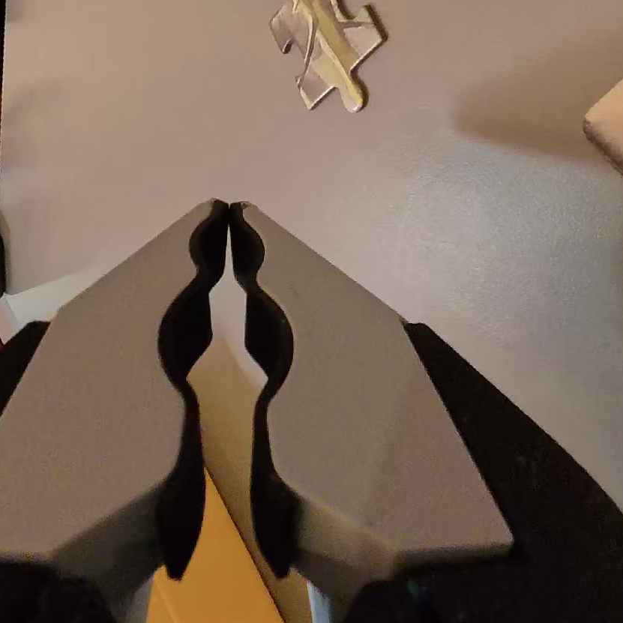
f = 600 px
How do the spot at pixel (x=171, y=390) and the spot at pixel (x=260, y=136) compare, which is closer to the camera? the spot at pixel (x=171, y=390)
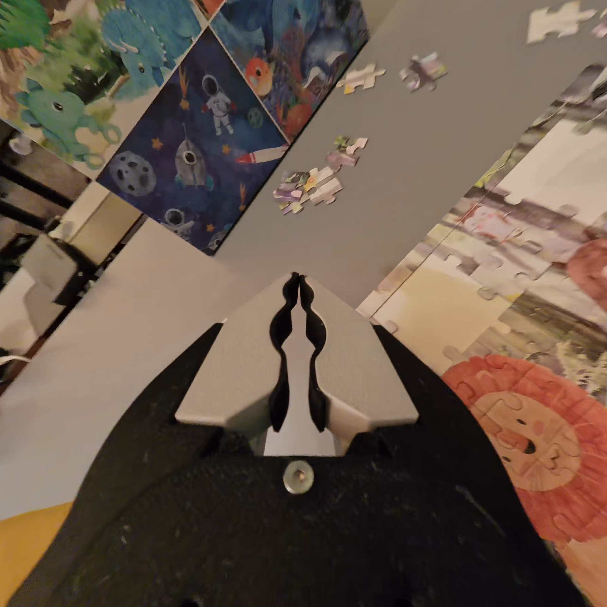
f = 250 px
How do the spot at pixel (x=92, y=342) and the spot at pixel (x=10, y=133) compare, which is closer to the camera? the spot at pixel (x=10, y=133)
